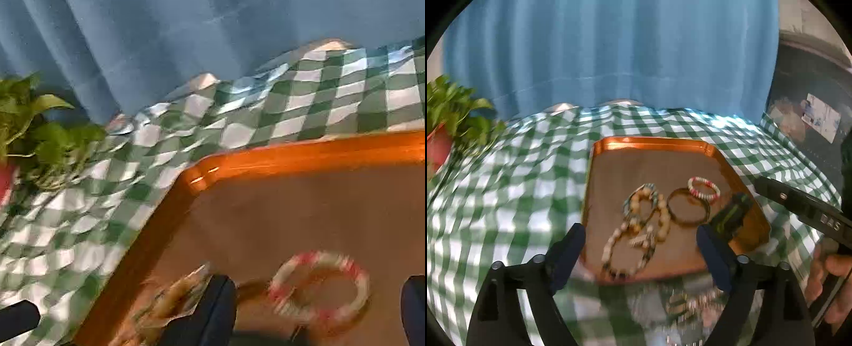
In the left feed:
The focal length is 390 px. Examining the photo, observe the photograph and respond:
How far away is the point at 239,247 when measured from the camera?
0.907ft

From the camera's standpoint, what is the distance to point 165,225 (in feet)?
1.119

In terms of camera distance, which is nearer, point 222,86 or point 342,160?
point 342,160

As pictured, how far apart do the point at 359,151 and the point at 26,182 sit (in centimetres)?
63.7

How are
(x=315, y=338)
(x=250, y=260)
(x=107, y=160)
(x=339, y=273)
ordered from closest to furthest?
(x=315, y=338) < (x=339, y=273) < (x=250, y=260) < (x=107, y=160)

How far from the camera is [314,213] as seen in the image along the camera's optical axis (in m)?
0.263

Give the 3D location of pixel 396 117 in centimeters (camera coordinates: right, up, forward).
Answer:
(15.5, 4.9, 29.9)

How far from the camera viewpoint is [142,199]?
0.390 m

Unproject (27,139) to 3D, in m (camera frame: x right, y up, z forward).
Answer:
(-0.366, 0.064, 0.686)

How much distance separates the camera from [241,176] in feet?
1.162

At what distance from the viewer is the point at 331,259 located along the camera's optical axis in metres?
0.210

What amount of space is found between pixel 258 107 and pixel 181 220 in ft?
0.563

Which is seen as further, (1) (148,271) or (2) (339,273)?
(1) (148,271)

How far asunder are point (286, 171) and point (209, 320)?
243 millimetres

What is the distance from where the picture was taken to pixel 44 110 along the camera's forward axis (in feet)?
2.132

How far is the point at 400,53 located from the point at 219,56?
248mm

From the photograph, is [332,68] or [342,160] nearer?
[342,160]

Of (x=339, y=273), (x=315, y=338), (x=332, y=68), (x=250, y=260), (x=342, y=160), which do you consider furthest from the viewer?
(x=332, y=68)

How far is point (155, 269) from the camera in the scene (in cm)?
30.7

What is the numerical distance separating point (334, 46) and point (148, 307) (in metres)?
0.412

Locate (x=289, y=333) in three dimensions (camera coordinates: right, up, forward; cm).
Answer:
(3.9, -8.7, 19.3)

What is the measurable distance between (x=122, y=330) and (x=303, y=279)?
0.140 metres

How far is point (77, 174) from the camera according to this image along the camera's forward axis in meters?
0.636
